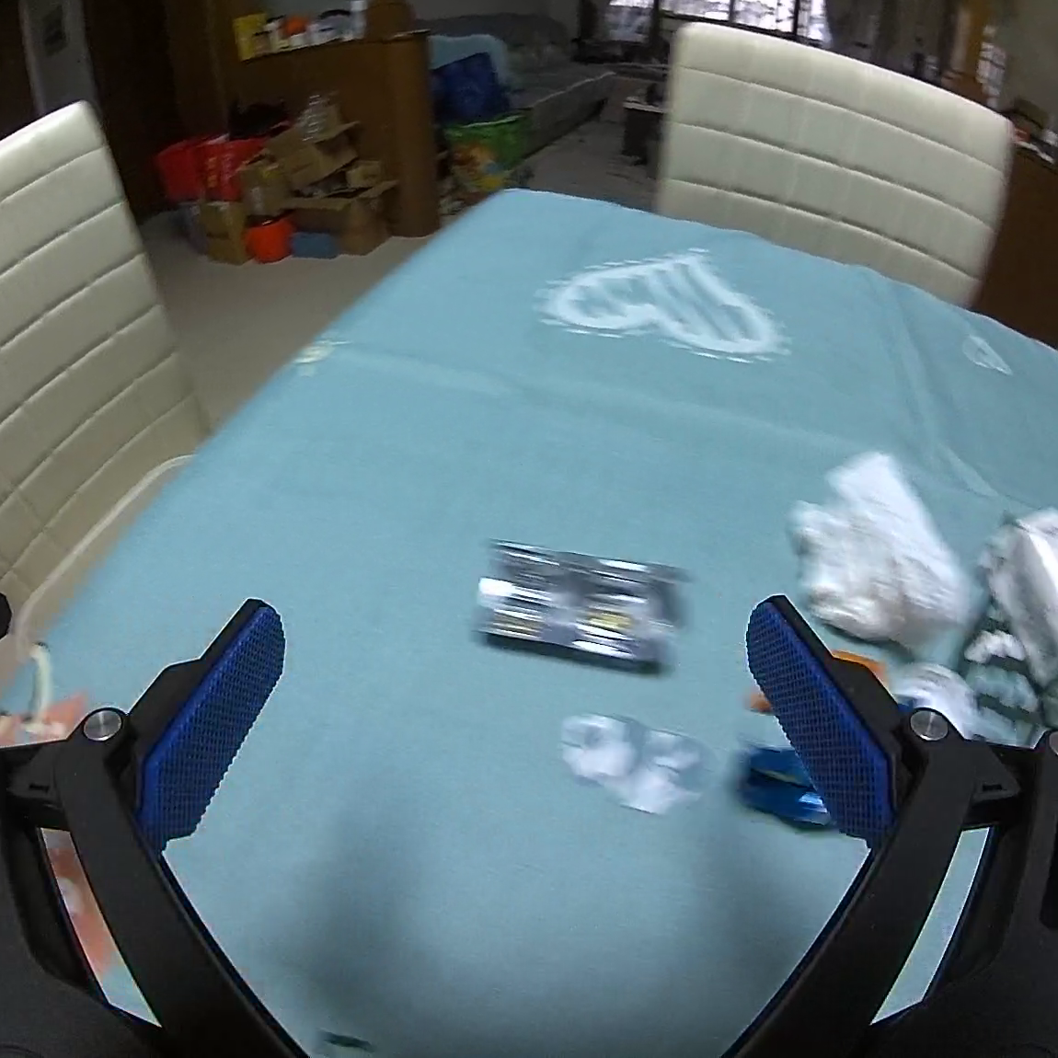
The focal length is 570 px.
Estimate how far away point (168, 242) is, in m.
2.464
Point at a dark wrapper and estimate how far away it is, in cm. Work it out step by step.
Location: (577, 617)
Opposite edges: (479, 589), (679, 623)
Apparent size = √((679 - 479)² + (623 - 589)²) = 203 px
True size ≈ 8.2 cm
Depth = focal length · true size / apparent size = 570 · 8.2 / 203 = 23.0 cm
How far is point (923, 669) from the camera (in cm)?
18.0
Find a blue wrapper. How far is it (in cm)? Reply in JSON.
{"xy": [776, 787], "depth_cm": 15.2}
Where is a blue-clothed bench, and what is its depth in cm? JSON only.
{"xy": [422, 461], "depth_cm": 27.6}
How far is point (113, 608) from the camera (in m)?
0.211
